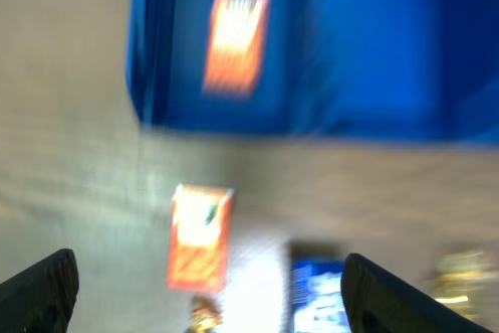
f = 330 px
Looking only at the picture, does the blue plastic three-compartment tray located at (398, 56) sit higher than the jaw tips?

Yes.

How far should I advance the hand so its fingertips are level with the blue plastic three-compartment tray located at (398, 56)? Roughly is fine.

About 18 centimetres.

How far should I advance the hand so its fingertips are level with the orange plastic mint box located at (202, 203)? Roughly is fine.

About 12 centimetres.

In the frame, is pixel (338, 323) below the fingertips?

Yes.

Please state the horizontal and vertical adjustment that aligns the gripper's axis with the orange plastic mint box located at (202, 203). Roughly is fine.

Left: 1 centimetre, down: 6 centimetres.

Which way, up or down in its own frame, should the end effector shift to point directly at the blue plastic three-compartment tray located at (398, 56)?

Up.

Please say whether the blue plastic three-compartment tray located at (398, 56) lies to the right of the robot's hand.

Yes

